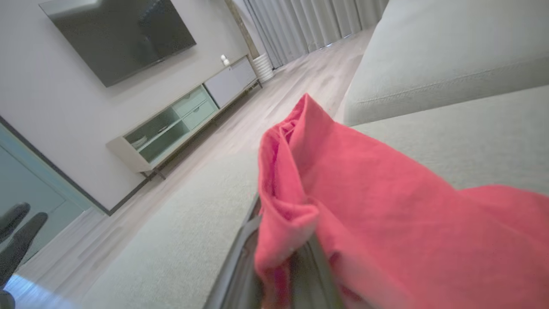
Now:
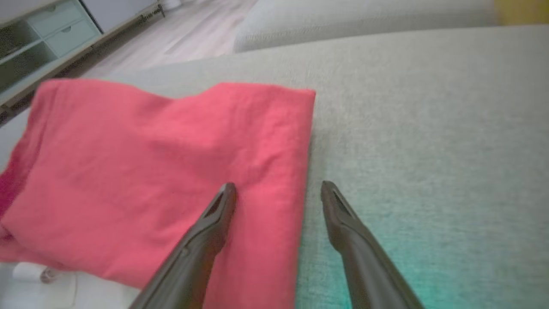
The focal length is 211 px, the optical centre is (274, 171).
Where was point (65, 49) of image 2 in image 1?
[195, 124]
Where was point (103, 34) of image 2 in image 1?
[219, 109]
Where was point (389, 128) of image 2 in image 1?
out of view
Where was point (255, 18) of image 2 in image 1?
[367, 84]
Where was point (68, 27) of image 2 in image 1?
[197, 108]
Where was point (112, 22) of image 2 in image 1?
[225, 99]
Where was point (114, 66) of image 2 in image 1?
[228, 132]
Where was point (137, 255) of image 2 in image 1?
out of view
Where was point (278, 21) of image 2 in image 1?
[394, 84]
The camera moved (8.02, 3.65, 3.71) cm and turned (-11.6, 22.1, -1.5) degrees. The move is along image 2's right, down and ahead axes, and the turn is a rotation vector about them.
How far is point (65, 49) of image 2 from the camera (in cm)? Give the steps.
Match in image 1: (195, 124)
Lens distortion: too large to triangulate
Depth by eye ≈ 154.0 cm
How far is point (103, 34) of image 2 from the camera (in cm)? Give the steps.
Match in image 1: (219, 109)
Lens distortion: too large to triangulate
Depth by eye ≈ 180.3 cm
